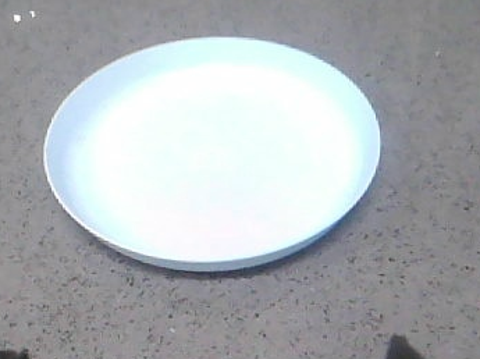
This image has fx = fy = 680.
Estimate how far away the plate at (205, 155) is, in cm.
37.1
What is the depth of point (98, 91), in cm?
41.7
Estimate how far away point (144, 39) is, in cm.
48.1
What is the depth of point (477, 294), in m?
0.32
